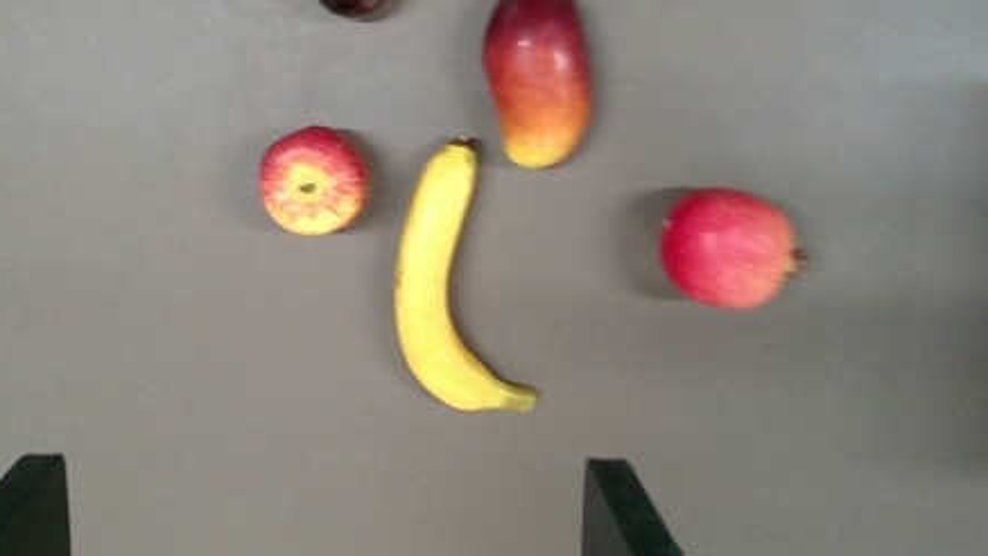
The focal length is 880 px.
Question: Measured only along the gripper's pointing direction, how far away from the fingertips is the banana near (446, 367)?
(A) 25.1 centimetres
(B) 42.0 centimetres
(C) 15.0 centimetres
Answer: B

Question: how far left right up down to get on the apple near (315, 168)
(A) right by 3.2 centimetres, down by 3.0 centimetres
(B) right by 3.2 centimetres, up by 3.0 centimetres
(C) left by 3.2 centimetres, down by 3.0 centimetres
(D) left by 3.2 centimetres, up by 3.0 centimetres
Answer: D

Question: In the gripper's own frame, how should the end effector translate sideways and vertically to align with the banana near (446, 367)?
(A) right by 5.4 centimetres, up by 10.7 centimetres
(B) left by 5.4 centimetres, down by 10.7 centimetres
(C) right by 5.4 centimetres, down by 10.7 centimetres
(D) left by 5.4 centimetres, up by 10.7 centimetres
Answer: C

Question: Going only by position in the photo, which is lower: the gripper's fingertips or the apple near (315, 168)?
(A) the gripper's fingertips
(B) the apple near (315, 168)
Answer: A

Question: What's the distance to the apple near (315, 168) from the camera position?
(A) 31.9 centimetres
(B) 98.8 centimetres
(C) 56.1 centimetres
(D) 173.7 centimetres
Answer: C

